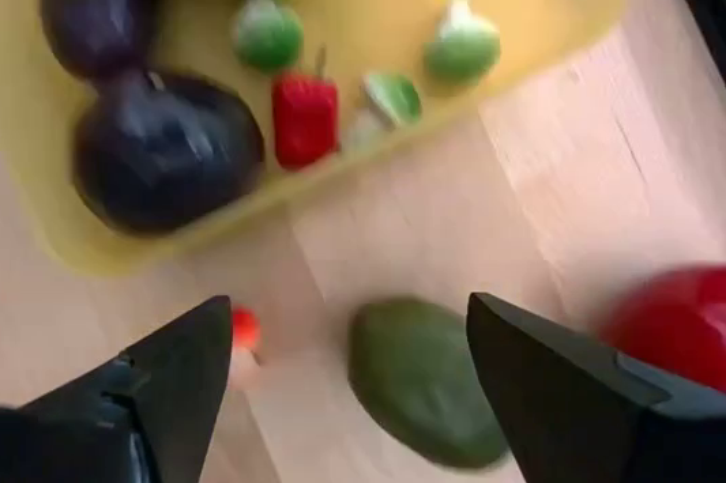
> What lateral and vertical jog brings the TCP onto the line toward the green fruit at (420, 380) in centimetres? No need to be exact. Answer in JSON. Count right and up as positive.
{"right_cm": 3, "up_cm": -4}
> What distance along the pointing axis separates the jaws from the green fruit at (420, 380) in centimetres? No need to be exact. Answer in JSON.
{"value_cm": 3}
